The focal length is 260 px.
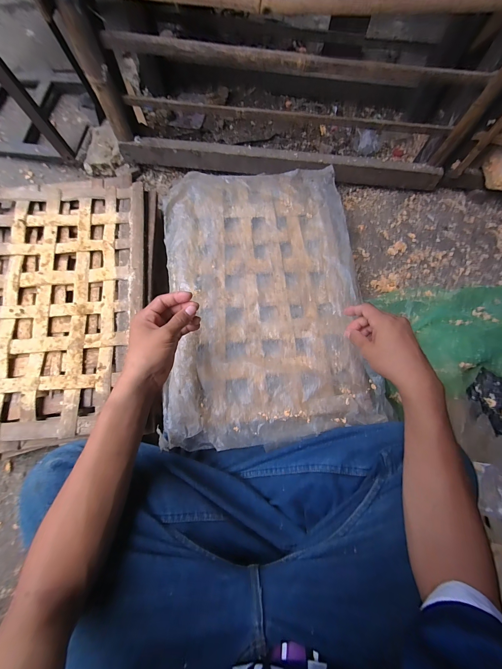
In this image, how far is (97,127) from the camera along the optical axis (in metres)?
0.723

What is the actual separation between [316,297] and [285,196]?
25.8cm

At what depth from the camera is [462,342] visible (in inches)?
20.85

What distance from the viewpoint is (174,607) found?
0.308 meters

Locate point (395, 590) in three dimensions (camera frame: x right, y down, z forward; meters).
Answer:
(0.169, 0.299, 0.300)

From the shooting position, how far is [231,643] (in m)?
0.296

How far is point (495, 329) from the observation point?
0.577 m

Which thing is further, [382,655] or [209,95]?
[209,95]

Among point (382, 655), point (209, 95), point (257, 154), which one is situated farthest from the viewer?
point (209, 95)

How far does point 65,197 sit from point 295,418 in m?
0.698

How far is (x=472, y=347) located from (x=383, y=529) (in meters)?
0.409

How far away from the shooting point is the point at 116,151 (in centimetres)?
70.4

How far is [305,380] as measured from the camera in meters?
0.460

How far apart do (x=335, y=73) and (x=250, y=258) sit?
389 millimetres

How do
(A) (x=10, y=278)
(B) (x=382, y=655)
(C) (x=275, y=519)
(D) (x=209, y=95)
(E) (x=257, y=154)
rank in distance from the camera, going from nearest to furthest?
(B) (x=382, y=655) → (C) (x=275, y=519) → (A) (x=10, y=278) → (E) (x=257, y=154) → (D) (x=209, y=95)

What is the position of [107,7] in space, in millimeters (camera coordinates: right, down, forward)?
(-456, -1039, 815)

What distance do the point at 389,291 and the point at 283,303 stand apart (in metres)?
0.302

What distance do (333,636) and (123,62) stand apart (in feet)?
4.490

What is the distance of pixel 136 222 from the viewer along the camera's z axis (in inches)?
22.28

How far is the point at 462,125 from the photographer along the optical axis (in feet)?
1.896

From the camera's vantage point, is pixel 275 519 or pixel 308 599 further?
pixel 275 519

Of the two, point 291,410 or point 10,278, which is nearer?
point 291,410

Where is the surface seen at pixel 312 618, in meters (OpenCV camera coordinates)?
(0.074, 0.343, 0.310)
